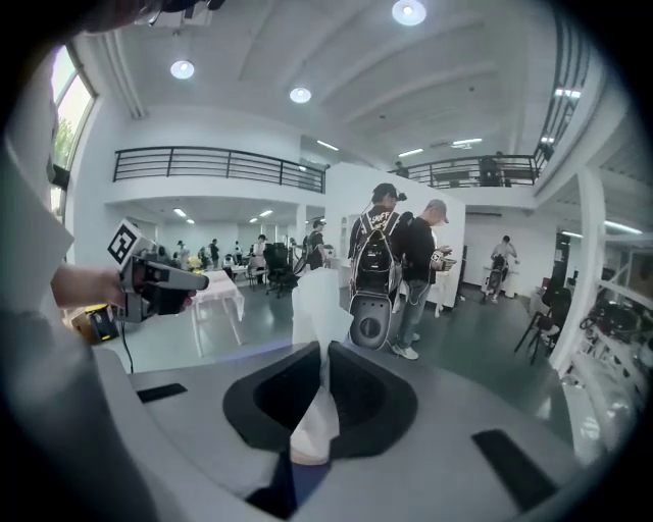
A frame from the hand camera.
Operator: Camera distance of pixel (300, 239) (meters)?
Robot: 4.63 m.
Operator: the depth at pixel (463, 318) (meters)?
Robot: 2.15 m.
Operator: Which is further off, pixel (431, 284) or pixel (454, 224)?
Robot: Pixel (454, 224).
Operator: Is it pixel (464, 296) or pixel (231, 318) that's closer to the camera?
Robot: Pixel (231, 318).
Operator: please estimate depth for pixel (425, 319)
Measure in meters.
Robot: 2.26 m.
